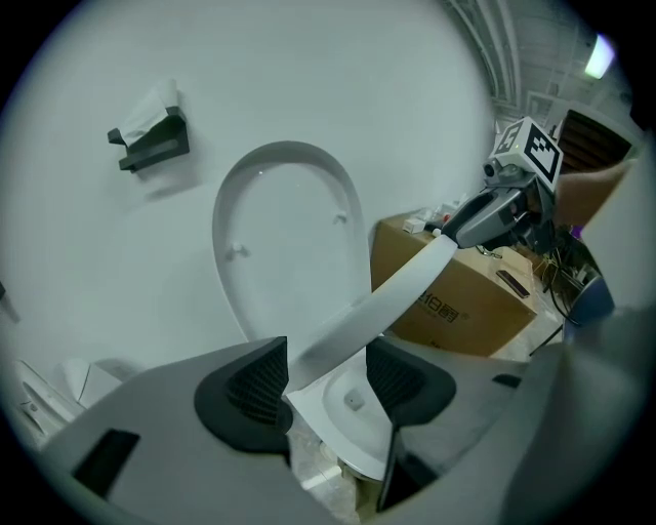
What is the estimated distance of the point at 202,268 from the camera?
0.428m

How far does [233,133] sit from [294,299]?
476 millimetres

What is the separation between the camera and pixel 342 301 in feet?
1.707

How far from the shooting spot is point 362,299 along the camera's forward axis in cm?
54.4

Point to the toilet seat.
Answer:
(400, 292)

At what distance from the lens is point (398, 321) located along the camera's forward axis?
2.950 feet

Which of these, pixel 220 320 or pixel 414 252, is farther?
pixel 414 252

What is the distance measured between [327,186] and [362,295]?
0.375 meters

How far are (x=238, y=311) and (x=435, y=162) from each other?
4.335 feet

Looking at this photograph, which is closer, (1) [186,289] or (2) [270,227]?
(2) [270,227]

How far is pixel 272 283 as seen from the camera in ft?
1.109

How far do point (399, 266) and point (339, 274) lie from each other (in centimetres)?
45.7

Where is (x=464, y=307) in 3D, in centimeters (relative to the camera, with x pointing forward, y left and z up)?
(51.2, -57.5, -18.5)

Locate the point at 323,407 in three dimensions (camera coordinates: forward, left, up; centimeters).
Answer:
(33.1, 1.2, -39.4)

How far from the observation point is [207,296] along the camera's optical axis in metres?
0.480

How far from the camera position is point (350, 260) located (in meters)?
0.470

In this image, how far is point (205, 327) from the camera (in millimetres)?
530

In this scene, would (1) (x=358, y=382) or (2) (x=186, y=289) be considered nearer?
(2) (x=186, y=289)
